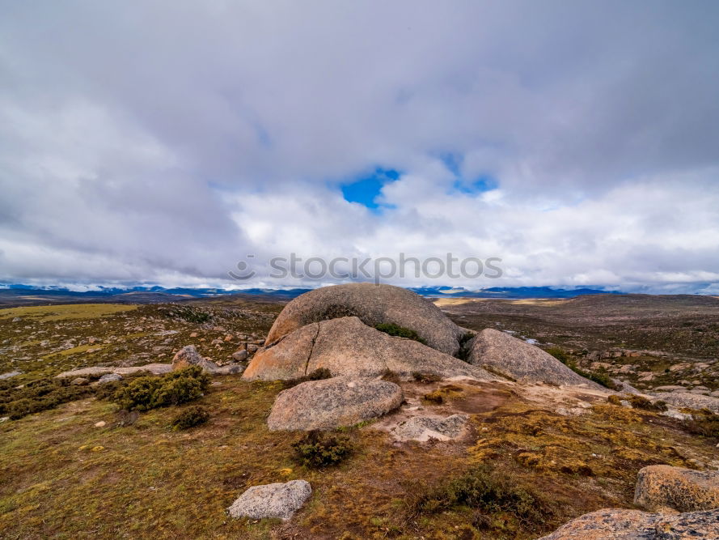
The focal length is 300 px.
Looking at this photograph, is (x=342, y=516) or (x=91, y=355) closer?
(x=342, y=516)

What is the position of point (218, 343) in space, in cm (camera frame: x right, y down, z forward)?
(-1463, 793, 3184)

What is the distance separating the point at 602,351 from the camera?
159ft

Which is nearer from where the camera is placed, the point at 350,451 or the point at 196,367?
the point at 350,451

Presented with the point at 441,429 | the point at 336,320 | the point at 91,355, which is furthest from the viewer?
the point at 91,355

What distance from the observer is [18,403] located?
48.6ft

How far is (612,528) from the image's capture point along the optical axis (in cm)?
477

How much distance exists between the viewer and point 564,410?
42.8ft

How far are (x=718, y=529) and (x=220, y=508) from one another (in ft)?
29.5

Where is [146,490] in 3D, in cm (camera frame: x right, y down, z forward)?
(-560, 587, 806)

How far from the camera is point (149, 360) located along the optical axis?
27.8 meters

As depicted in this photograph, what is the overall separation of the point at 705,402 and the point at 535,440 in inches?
404

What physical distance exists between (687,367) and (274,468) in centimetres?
4186

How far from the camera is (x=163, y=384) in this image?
49.7 feet

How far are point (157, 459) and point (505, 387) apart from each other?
52.2ft

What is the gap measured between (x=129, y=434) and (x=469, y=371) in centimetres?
1673

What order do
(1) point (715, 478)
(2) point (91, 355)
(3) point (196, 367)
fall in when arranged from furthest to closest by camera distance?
(2) point (91, 355), (3) point (196, 367), (1) point (715, 478)

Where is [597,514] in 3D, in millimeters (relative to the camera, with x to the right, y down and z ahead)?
(4331, 4478, 5359)

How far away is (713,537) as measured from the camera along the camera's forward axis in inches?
148

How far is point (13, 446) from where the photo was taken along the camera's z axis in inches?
431

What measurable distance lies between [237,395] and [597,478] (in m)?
15.0

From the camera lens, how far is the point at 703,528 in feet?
13.1

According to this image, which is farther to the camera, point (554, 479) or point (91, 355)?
point (91, 355)
